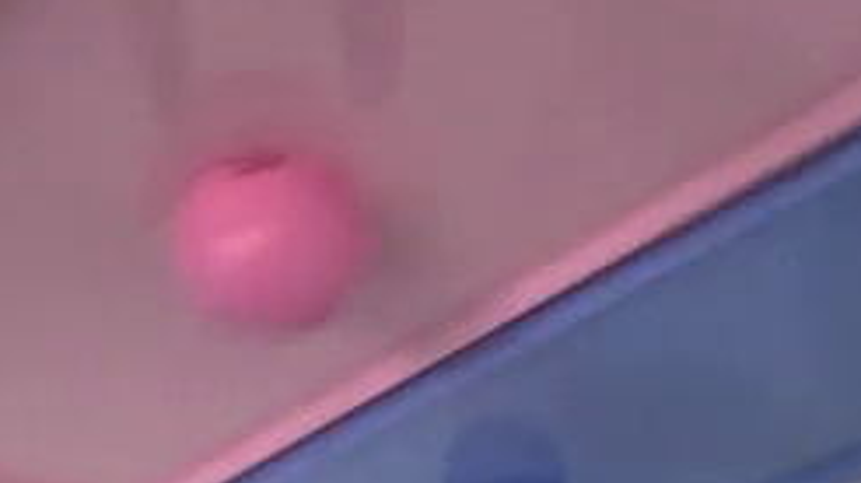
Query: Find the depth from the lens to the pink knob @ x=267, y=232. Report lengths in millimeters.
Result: 128
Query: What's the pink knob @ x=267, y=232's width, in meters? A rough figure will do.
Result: 0.02
